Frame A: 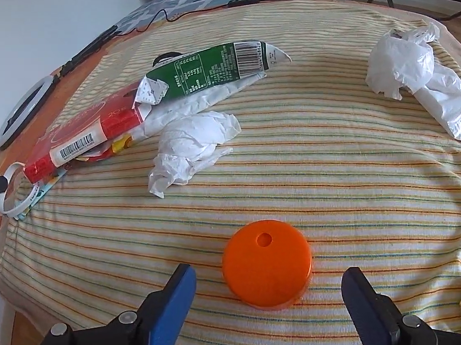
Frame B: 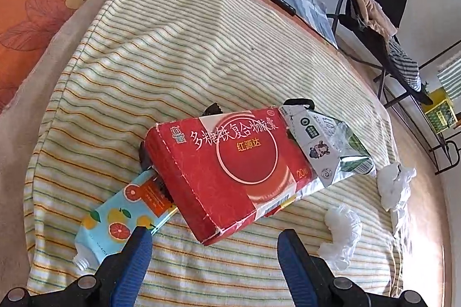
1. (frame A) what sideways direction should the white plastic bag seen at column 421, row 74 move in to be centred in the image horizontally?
left
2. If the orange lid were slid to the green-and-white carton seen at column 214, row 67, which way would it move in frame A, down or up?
up
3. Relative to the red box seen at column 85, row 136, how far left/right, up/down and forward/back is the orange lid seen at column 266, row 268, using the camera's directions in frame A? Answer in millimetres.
160 mm right, 89 mm down and 62 mm back
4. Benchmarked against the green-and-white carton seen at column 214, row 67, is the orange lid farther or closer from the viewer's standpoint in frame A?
closer
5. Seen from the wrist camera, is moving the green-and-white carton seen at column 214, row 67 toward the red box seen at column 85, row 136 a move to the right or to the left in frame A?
left
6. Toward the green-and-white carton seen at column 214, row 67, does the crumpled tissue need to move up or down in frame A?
up
